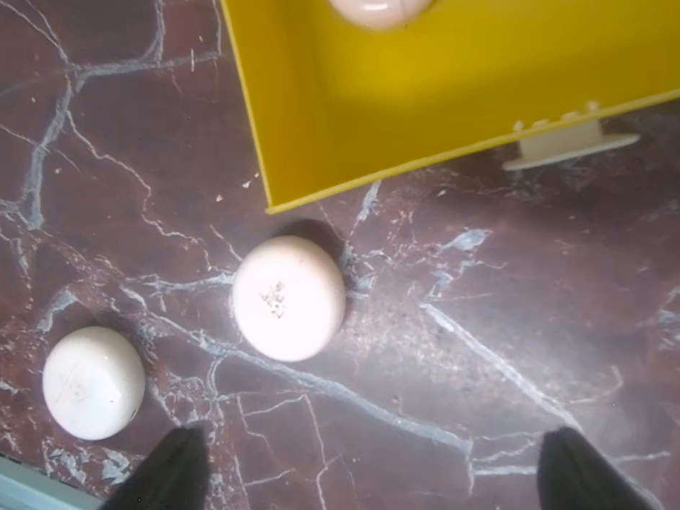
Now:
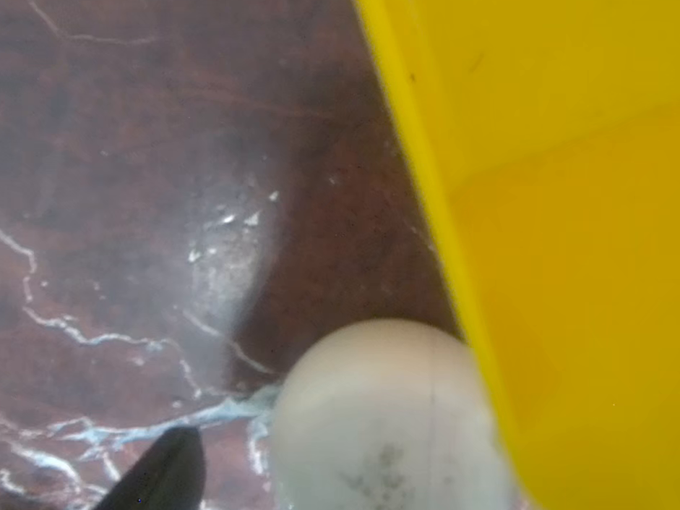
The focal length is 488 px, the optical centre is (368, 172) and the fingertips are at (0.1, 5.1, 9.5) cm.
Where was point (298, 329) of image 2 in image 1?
[255, 238]
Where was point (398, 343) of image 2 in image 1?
[289, 241]
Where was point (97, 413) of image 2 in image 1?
[162, 272]
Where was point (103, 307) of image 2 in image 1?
[175, 218]
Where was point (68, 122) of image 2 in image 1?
[178, 131]
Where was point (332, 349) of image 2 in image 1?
[265, 245]
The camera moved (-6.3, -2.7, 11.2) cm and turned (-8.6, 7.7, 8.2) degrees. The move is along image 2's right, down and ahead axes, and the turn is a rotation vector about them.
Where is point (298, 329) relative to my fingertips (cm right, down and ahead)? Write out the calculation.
Same point in image 1: (255, 238)
Lens distortion: small
Corrected for the turn = (255, 238) rotated by (8.6, -7.7, -8.2) degrees = (191, 186)
Parallax in y = 186 − 329 = -143 px
Pixels from centre = 186 − 172 = 14 px
Depth = (focal length × move down − pixels from centre × move ahead) / parallax = (488 × (-2.7) − 14 × 11.2) / (-143) = (-1317.6 − 156.8) / (-143) = -1474.4 / (-143) = 10.3 cm
Right of the camera ≈ -1.5 cm
Down from the camera ≈ 3.1 cm
Offset = (right, down, depth) − fingertips = (-1.5, 3.1, 10.3) − (0.1, 5.1, 9.5) = (-1.6, -2.0, 0.8) cm
Between the fingers? no
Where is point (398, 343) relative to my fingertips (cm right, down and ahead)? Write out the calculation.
Same point in image 1: (289, 241)
Lens distortion: small
Corrected for the turn = (289, 241) rotated by (8.6, -7.7, -8.2) degrees = (227, 184)
Parallax in x = 227 − 398 = -171 px
Pixels from centre = 227 − 368 = -141 px
Depth = (focal length × move right − pixels from centre × move ahead) / parallax = (488 × (-6.3) − (-141) × 11.2) / (-171) = (-3074.4 − (-1579.2)) / (-171) = -1495.2 / (-171) = 8.7 cm
Right of the camera ≈ 0.5 cm
Down from the camera ≈ 2.8 cm
Offset = (right, down, depth) − fingertips = (0.5, 2.8, 8.7) − (0.1, 5.1, 9.5) = (0.4, -2.3, -0.8) cm
Between the fingers? no
